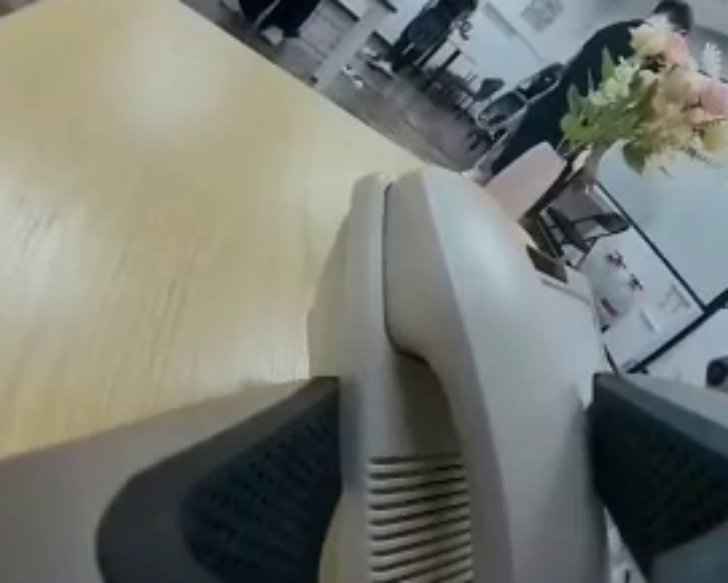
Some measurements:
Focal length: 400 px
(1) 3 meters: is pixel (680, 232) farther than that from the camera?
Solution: nope
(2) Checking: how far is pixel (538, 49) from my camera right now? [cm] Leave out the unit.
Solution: 493
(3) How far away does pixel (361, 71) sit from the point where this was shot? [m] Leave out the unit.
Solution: 3.54
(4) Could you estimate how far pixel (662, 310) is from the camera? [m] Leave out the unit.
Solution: 2.67
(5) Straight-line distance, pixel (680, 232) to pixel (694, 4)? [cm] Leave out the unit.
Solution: 359
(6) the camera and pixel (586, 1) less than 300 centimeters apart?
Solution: nope
